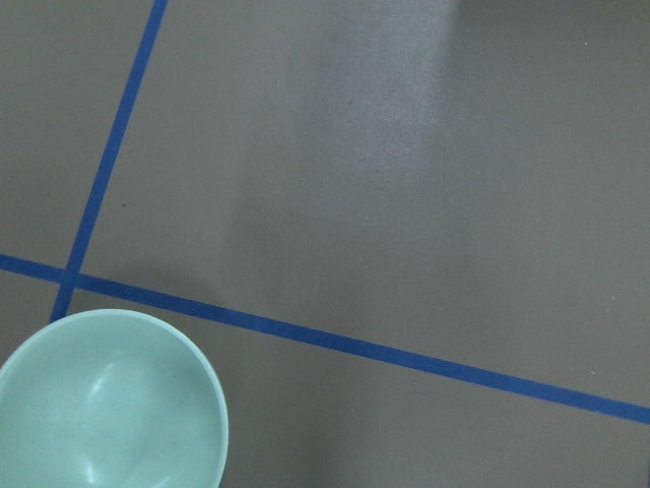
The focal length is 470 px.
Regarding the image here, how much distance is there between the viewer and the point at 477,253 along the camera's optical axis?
1.055 ft

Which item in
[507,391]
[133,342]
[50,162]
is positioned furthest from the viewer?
[50,162]

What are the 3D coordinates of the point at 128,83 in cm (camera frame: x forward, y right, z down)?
(34.1, -14.3, -11.6)

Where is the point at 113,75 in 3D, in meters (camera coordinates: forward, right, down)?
(0.343, -0.156, -0.122)

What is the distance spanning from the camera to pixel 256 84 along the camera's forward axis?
341mm

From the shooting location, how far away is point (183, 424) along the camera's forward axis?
30.0cm

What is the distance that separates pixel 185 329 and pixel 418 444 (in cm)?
17.1

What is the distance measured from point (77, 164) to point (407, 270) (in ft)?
0.802

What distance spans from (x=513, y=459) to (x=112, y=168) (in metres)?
0.335

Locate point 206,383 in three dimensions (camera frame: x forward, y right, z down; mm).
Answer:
(267, -68, 81)

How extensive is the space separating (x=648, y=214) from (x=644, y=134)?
2.28 inches

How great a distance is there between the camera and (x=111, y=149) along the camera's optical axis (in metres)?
0.334

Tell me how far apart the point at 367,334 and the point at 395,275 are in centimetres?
4.5

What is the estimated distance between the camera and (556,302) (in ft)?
1.038

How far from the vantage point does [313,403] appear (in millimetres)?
307

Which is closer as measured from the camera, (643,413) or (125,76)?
(643,413)

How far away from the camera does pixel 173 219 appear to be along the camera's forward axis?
0.326 m

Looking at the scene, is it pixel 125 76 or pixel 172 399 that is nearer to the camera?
pixel 172 399

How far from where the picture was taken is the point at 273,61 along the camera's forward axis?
13.54 inches

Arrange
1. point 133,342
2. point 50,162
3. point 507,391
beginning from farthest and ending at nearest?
point 50,162
point 507,391
point 133,342

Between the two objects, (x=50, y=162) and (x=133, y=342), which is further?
(x=50, y=162)

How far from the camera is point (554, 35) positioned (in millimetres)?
346

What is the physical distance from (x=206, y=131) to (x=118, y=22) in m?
0.111
